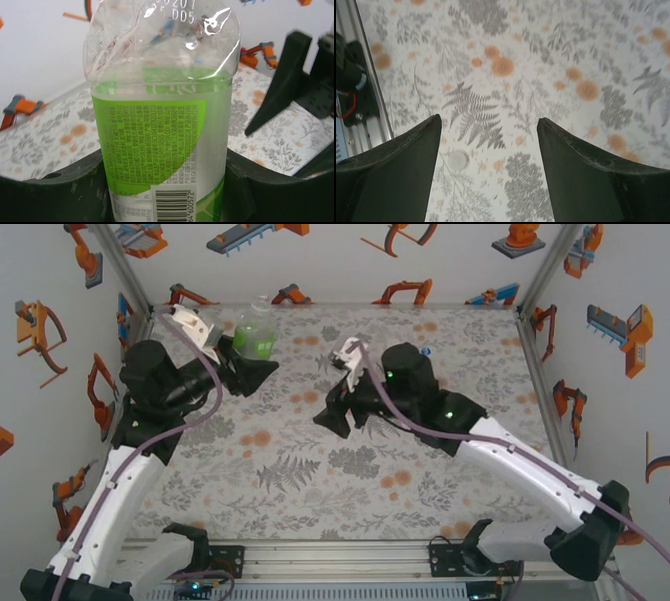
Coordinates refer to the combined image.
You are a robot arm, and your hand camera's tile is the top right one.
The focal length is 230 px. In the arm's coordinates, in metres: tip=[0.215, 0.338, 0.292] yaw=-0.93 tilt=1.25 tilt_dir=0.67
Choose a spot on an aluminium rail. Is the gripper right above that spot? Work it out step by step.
Aluminium rail: pixel (374, 130)
Spot straight below the gripper: (504, 160)
Error right in the image ≈ -0.260 m
Error up in the image ≈ 0.060 m
Image right, in the arm's axes = (cos(yaw), sin(yaw)) = (cos(-0.93), sin(-0.93)) = (0.598, -0.802)
Image up, in the arm's axes = (-sin(yaw), cos(yaw)) = (0.802, 0.598)
Move = error right · image right + error up · image up = -0.260 · (0.598, -0.802) + 0.060 · (0.802, 0.598) = (-0.107, 0.244) m
New position = tip + move = (0.215, 0.338) + (-0.107, 0.244) = (0.108, 0.582) m
Length of the move = √((-0.107)² + 0.244²) = 0.266 m
Lined up (within 0.02 m)? 0.266 ≥ 0.02, so no
